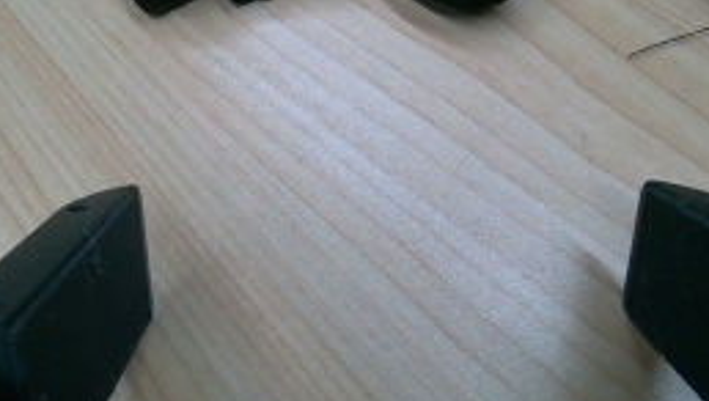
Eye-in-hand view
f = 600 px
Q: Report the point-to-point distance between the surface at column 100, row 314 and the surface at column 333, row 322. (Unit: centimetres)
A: 4.1 cm
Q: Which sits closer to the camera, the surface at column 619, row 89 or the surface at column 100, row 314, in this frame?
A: the surface at column 100, row 314
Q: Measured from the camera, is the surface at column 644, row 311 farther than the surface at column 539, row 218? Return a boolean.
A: false
